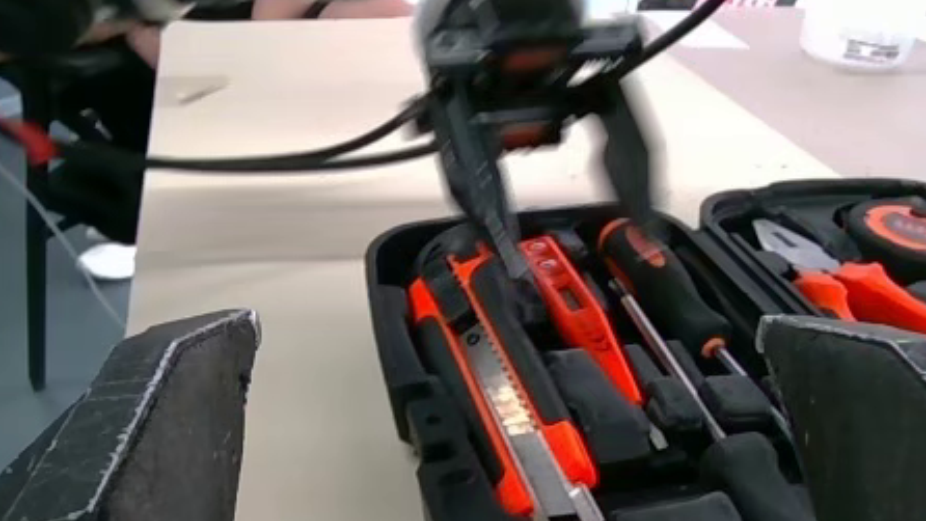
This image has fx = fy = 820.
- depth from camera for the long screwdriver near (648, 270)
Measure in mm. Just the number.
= 318
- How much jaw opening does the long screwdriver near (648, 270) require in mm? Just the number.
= 20
